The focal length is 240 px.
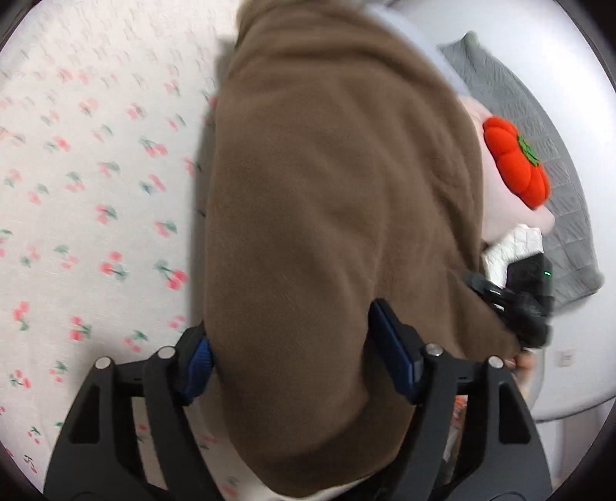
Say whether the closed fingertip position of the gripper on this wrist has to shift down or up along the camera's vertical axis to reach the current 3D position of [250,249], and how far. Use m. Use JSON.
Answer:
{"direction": "up", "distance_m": 0.033}

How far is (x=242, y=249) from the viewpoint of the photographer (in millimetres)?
95

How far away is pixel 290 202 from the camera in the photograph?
95mm

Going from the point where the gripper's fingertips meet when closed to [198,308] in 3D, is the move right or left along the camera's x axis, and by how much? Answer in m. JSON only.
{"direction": "left", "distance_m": 0.056}

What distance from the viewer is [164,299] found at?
0.364 feet

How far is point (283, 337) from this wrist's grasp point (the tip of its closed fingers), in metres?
0.045

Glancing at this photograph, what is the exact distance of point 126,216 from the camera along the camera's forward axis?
10.6 cm

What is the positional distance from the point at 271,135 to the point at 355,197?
0.162ft

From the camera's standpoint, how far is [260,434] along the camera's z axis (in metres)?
0.078

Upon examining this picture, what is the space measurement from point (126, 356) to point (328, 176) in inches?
5.32

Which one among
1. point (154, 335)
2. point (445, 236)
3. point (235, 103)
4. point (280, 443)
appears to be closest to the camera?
point (280, 443)

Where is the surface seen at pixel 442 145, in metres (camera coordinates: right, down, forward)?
(0.106, -0.075, 0.143)

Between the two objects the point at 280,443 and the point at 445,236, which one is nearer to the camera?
the point at 280,443

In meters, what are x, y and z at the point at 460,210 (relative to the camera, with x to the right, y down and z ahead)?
(0.130, -0.029, 0.159)

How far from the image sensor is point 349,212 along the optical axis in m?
0.104

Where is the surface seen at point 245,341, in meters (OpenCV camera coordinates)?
(-0.021, 0.037, 0.087)

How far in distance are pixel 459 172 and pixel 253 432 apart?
0.216 metres

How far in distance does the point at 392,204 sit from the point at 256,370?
4.15 inches

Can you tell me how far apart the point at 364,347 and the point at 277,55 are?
0.595ft

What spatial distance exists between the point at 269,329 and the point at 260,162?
7.1cm

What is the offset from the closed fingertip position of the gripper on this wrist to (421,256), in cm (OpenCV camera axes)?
(8.0, -2.8, 1.1)

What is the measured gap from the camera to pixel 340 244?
0.322 feet

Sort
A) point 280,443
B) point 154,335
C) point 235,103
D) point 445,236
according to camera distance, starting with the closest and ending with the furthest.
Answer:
1. point 280,443
2. point 154,335
3. point 235,103
4. point 445,236

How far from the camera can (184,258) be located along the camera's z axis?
12.4cm

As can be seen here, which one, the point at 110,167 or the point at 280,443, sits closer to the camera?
the point at 280,443

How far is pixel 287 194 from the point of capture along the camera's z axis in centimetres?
9.6

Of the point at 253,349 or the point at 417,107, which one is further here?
the point at 417,107
